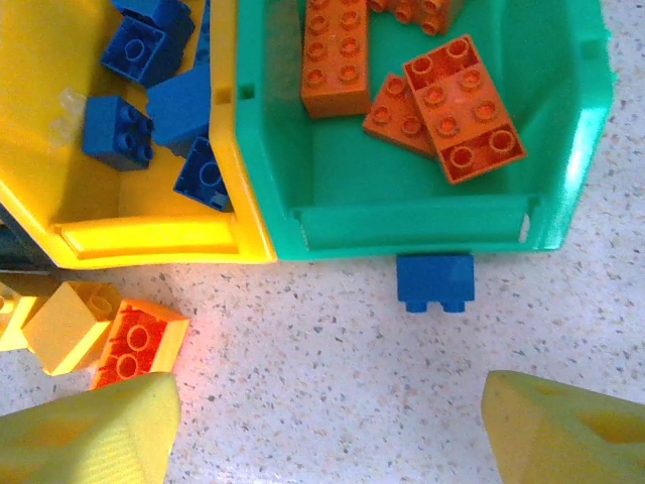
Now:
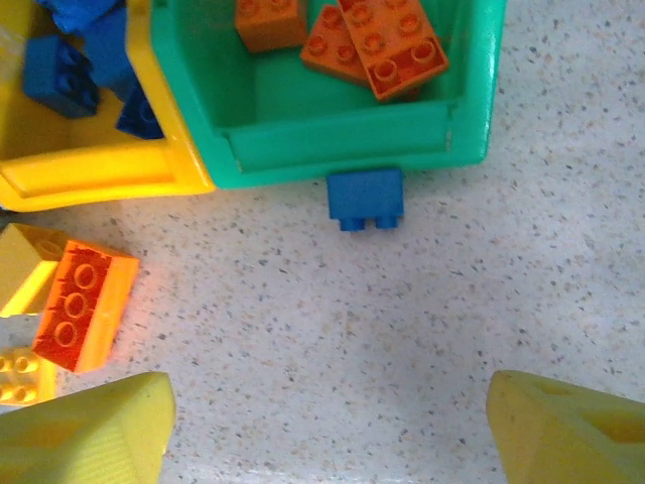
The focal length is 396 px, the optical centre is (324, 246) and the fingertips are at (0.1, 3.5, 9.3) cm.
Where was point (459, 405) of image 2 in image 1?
out of view
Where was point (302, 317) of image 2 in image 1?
[358, 387]
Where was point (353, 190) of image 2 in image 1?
[424, 274]
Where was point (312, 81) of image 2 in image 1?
[374, 149]
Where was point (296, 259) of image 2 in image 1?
[353, 328]
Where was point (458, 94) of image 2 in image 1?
[538, 186]
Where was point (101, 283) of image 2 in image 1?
[155, 347]
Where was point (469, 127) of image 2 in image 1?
[548, 220]
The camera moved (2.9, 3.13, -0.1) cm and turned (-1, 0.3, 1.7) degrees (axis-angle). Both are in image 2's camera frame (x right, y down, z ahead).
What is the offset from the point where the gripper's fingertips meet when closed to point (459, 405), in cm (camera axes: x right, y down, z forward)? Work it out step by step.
Match in image 1: out of view, so can't triangulate
Estimated depth ~ 17.9 cm
Right of the camera = (x - centre x) * depth / focal length = (459 - 324) * 17.9 / 396 = 6.1 cm
Down from the camera = (y - centre y) * depth / focal length = (405 - 246) * 17.9 / 396 = 7.2 cm
Offset = (right, down, depth) - fingertips = (6.1, 7.2, 17.9) - (0.1, 3.5, 9.3) = (6.0, 3.7, 8.6) cm
Between the fingers? no
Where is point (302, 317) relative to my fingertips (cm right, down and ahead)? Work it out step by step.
Match in image 1: (358, 387)
Lens distortion: small
Corrected for the turn = (358, 387) rotated by (1, -0.3, -1.7) degrees = (360, 378)
Shift in y = 378 - 317 = 61 px
Pixels from centre = 378 - 246 = 132 px
Depth = (focal length * move down - pixels from centre * move ahead) / shift = (396 * 3.13 - 132 * (-0.1)) / 61 = (1239.48 - (-13.2)) / 61 = 1252.68 / 61 = 20.5 cm
Right of the camera = (x - centre x) * depth / focal length = (302 - 324) * 20.5 / 396 = -1.1 cm
Down from the camera = (y - centre y) * depth / focal length = (317 - 246) * 20.5 / 396 = 3.7 cm
Offset = (right, down, depth) - fingertips = (-1.1, 3.7, 20.5) - (0.1, 3.5, 9.3) = (-1.2, 0.2, 11.2) cm
Between the fingers? no
